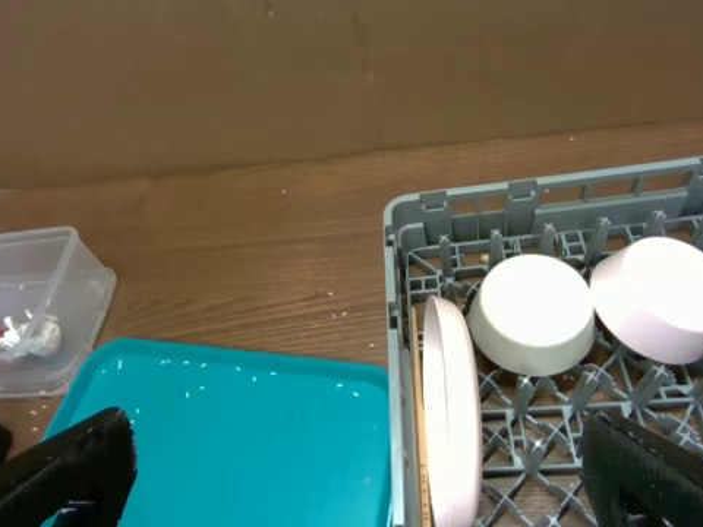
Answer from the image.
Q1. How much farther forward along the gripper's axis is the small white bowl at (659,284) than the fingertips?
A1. 293 mm

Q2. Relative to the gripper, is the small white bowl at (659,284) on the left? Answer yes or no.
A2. no

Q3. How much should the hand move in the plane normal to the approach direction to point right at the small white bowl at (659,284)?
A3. 259 mm to the right, then 116 mm down

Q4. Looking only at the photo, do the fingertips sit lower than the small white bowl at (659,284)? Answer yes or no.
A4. yes

